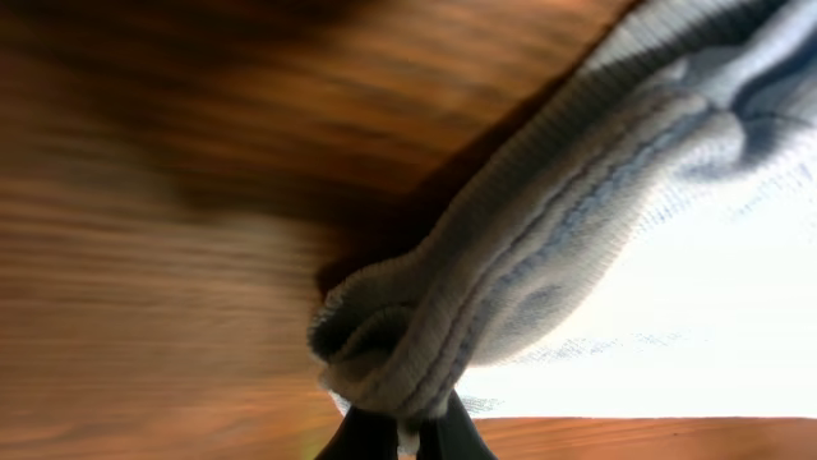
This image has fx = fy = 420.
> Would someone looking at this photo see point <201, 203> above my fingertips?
yes
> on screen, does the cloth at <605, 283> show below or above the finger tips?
above
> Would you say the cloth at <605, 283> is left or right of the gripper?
right
